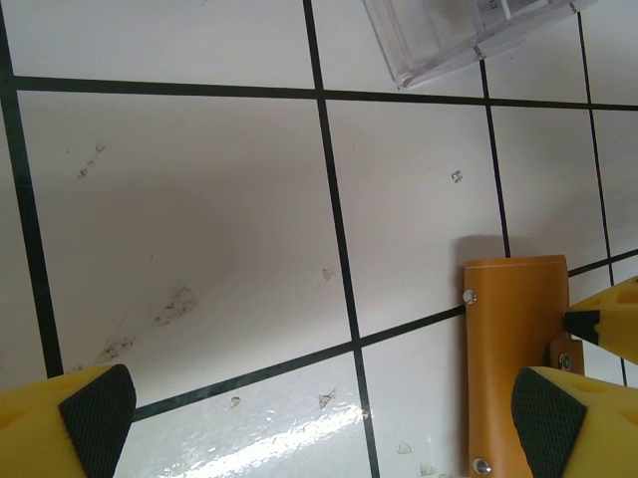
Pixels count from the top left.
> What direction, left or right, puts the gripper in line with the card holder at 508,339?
Right.
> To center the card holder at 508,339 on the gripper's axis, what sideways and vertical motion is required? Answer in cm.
Right by 8.4 cm, down by 4.6 cm.
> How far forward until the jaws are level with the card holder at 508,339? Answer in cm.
Around 7.0 cm.
